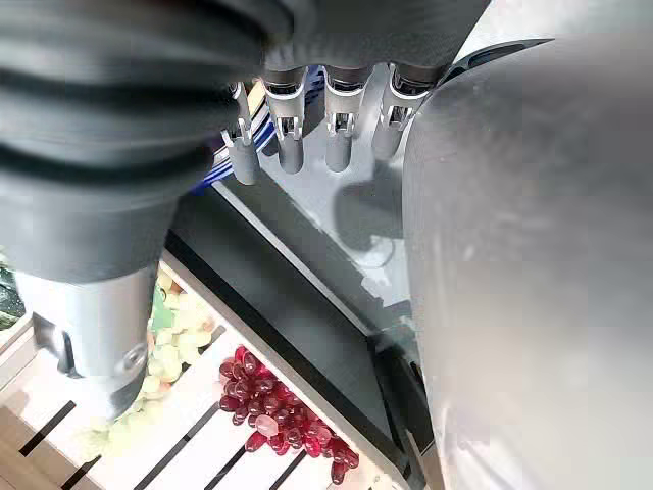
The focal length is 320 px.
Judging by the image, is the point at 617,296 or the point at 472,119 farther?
the point at 472,119

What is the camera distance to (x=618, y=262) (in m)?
0.071

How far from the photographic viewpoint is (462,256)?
0.337ft

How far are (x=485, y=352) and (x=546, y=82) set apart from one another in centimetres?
8.5

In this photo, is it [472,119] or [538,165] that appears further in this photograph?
[472,119]

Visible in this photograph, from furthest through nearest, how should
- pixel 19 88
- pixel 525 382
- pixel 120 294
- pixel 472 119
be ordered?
1. pixel 472 119
2. pixel 525 382
3. pixel 120 294
4. pixel 19 88

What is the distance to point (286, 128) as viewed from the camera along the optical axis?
0.499ft

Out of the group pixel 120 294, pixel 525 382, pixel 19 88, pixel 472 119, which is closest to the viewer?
pixel 19 88

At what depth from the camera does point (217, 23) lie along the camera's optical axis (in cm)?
4.6

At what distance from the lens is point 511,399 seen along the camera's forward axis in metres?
0.086

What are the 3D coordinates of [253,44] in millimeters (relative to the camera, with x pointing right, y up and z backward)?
(-9, 35, -52)

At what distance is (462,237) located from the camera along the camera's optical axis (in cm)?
10.4

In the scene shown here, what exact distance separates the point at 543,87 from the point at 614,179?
0.138 feet

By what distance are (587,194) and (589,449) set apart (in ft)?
0.194

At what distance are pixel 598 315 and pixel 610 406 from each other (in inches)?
0.77

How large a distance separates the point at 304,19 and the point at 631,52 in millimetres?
103

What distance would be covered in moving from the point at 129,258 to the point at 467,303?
3.62 inches

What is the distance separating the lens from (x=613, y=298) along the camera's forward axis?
0.070 m

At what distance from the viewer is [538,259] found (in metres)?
0.084

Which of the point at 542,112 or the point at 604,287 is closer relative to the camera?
the point at 604,287

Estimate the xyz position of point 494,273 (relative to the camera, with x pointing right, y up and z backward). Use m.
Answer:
(0.053, -0.003, -0.093)

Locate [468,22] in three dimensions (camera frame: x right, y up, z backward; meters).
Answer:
(0.038, 0.057, -0.077)

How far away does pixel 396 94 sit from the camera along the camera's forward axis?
129 mm
